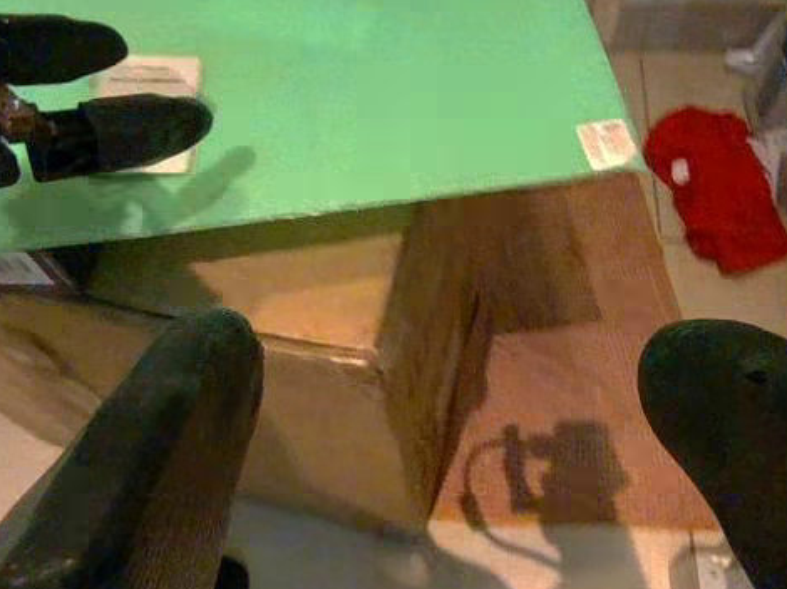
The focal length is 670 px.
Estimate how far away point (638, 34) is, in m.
0.98
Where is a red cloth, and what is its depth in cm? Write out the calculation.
Location: (735, 230)
Edge pixels: (675, 206), (762, 171)
Size in pixels = sqrt((762 - 675)^2 + (206 - 171)^2) = 94 px
True size ≈ 11.7 cm
Distance = focal length * true size / size in pixels = 670 * 11.7 / 94 = 83.4 cm
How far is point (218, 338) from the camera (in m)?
0.09
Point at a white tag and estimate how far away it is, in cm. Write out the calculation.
Location: (605, 139)
Edge pixels: (585, 150), (631, 135)
Size in pixels = sqrt((631 - 585)^2 + (150 - 135)^2) = 48 px
True size ≈ 2.4 cm
Distance = focal length * true size / size in pixels = 670 * 2.4 / 48 = 33.5 cm
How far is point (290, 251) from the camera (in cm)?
34.7
